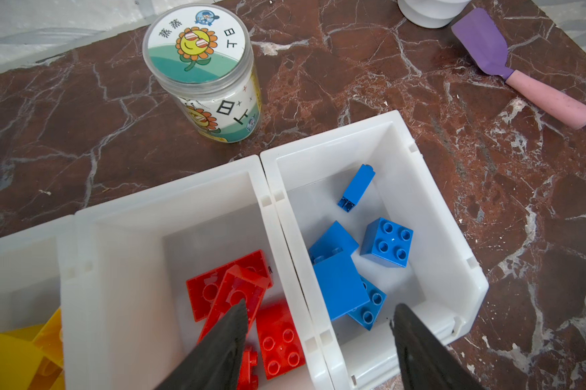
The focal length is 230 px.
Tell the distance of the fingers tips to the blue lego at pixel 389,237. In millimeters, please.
119 mm
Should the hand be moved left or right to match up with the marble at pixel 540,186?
right
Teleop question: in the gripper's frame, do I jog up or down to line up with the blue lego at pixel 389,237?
down
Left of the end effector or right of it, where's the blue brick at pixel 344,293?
right
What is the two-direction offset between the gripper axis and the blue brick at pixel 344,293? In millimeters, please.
right: 19 mm and down: 52 mm
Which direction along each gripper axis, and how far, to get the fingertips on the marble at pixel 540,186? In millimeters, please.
right: 271 mm, down: 34 mm and forward: 184 mm
